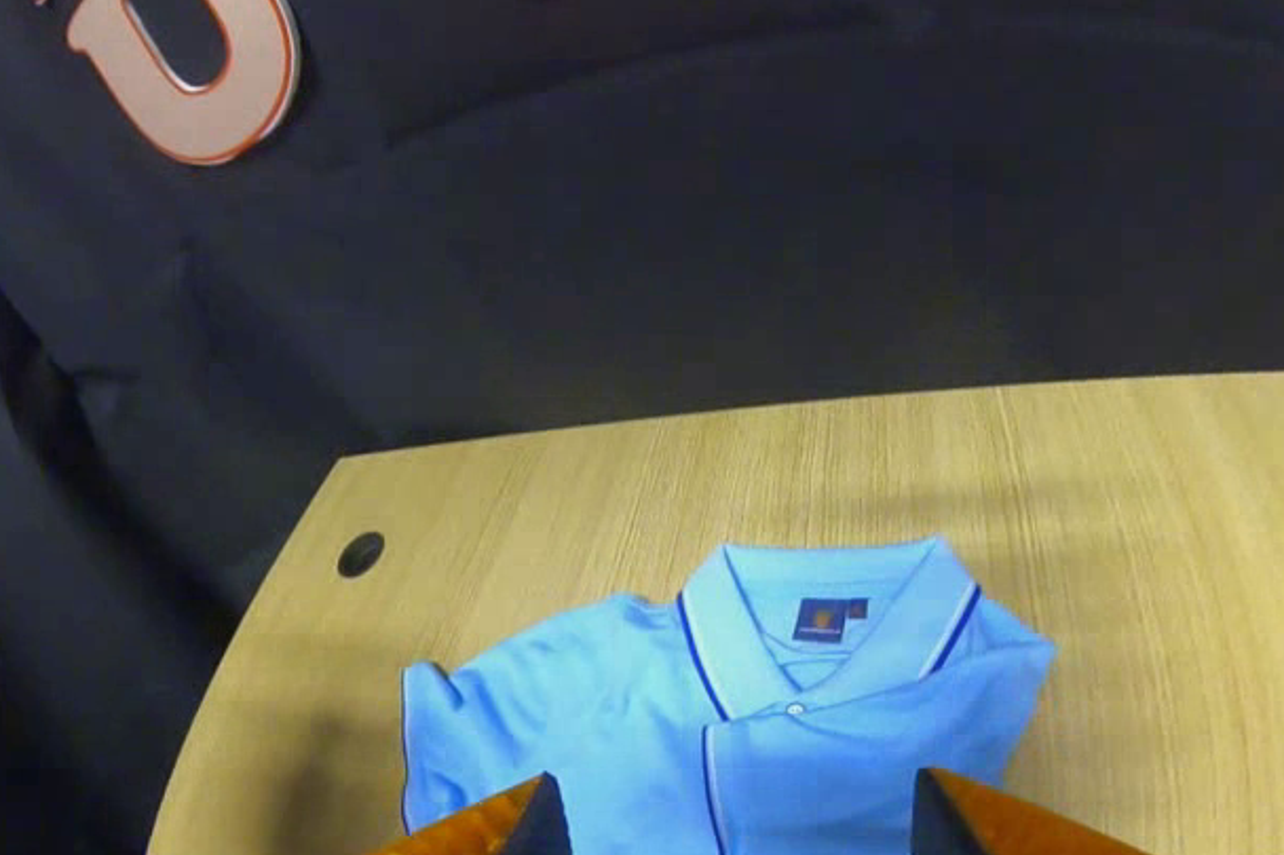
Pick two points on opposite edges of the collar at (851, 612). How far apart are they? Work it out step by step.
True span ≈ 16.9 cm
Edges: (690, 638), (978, 593)
Apparent span = √((978 − 690)² + (638 − 593)²) = 291 px
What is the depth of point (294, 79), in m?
0.28
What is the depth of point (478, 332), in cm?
49.3
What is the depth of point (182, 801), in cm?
39.7
